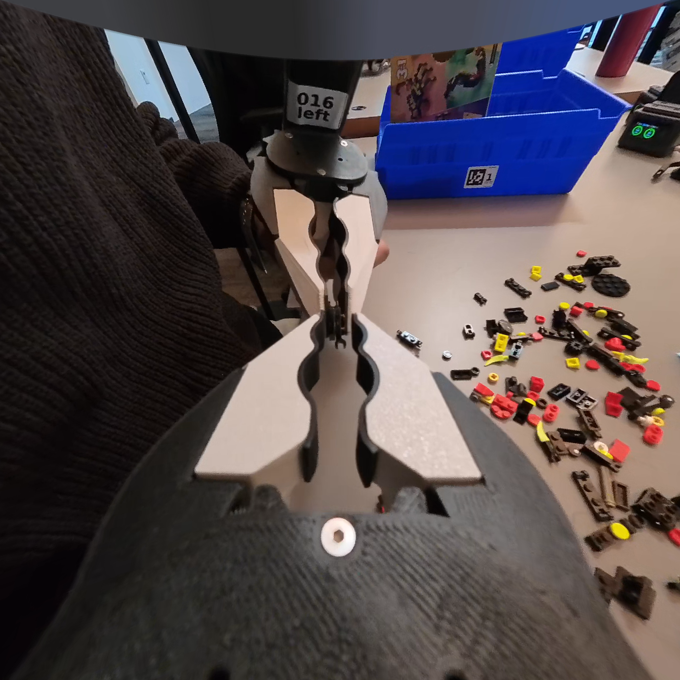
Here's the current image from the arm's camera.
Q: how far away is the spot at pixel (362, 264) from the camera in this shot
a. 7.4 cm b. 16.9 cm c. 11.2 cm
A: b
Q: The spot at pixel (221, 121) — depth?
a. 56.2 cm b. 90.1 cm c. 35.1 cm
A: b
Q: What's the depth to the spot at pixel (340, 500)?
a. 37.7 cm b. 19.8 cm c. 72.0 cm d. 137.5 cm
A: b
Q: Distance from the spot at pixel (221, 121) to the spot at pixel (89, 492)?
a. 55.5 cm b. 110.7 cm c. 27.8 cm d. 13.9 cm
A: b
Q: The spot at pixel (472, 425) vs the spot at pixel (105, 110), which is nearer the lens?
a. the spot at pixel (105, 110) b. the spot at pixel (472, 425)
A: b
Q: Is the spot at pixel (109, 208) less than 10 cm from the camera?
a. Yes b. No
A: b
